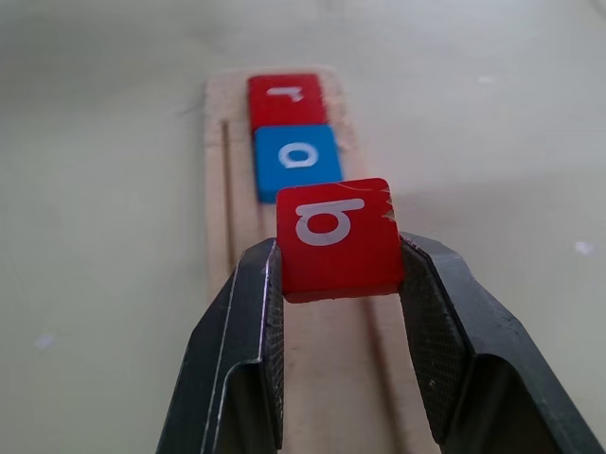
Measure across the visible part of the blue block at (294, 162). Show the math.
Physical size ≈ 3.2 cm
Opposite edges: (256, 165), (338, 160)
Apparent size = √((338 − 256)² + (165 − 160)²) = 82 px
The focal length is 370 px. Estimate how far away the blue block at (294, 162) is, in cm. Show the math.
Depth = focal length × physical size / apparent size = 370 × 3.2 / 82 = 14.4 cm
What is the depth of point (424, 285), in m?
0.075
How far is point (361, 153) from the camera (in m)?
0.158
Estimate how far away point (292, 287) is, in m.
0.092
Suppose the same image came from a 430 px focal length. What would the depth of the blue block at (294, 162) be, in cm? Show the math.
Depth = focal length × physical size / apparent size = 430 × 3.2 / 82 = 16.8 cm
